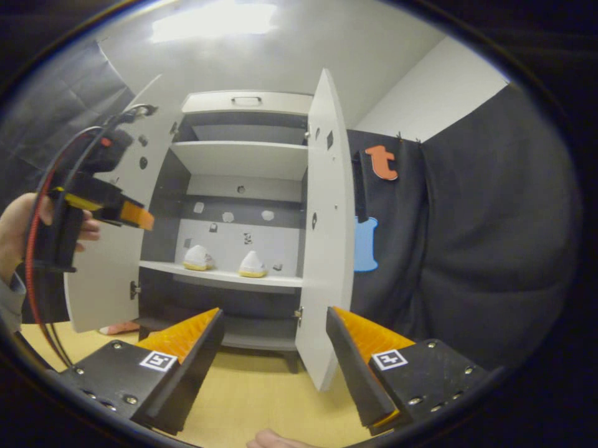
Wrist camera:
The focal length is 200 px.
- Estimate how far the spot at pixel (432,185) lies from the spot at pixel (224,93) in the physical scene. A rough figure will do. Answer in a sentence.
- The direct distance between the spot at pixel (224,93) and the spot at pixel (432,185) works out to 125 cm.
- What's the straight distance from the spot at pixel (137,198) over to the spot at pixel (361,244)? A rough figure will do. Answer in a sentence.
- As the crow flies, the spot at pixel (137,198) to the spot at pixel (361,244) is 98 cm.
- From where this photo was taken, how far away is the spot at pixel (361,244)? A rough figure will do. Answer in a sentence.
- The estimated depth of the spot at pixel (361,244) from the camera is 100 cm.
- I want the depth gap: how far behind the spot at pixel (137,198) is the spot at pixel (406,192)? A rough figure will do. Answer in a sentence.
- The camera's distance to the spot at pixel (406,192) is greater than its distance to the spot at pixel (137,198) by 68 cm.
